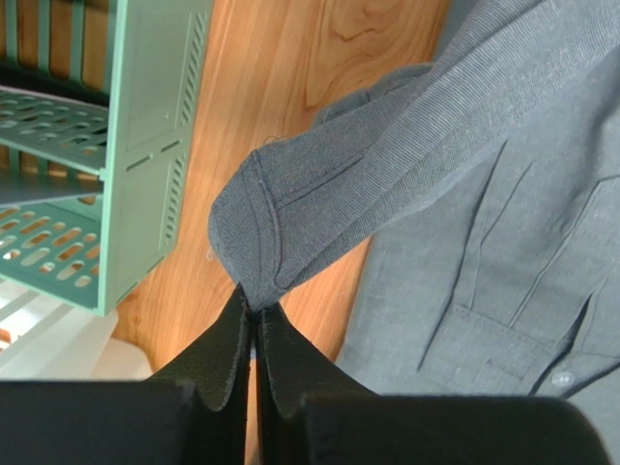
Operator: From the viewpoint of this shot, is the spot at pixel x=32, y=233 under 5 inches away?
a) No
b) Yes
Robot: a) No
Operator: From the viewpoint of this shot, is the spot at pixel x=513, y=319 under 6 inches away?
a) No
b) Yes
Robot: a) No
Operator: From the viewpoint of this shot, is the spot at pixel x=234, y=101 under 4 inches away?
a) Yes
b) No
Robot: b) No
